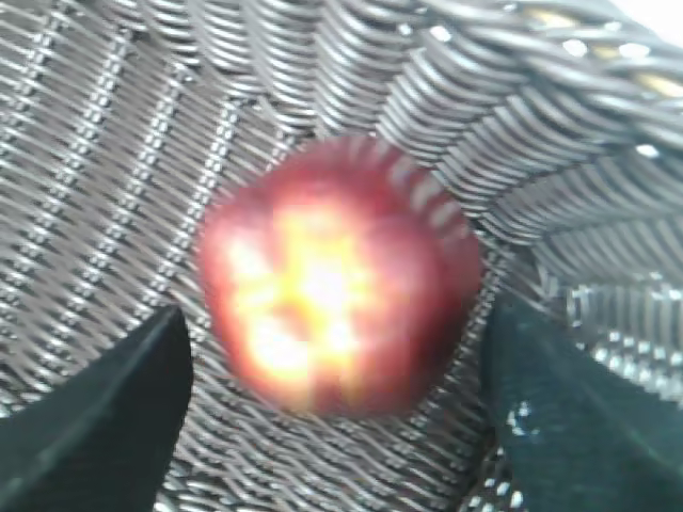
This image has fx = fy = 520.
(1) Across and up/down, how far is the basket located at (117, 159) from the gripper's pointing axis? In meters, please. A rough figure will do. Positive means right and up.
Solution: -0.08, 0.02
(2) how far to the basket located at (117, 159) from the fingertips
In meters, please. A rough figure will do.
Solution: 0.12
